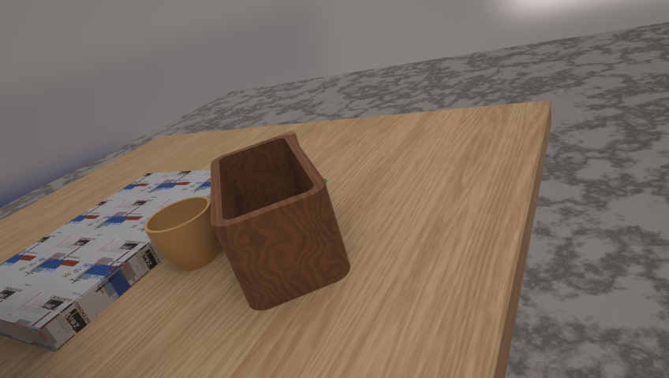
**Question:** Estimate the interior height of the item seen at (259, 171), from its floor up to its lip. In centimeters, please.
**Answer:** 6 cm.

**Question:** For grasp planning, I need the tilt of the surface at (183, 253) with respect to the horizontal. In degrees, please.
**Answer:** 78 degrees.

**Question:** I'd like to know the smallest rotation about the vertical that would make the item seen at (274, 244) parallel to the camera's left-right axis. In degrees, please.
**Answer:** 74 degrees.

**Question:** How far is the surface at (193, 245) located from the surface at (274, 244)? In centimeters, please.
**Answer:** 10 cm.

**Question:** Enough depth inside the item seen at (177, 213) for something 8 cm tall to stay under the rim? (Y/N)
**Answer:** N.

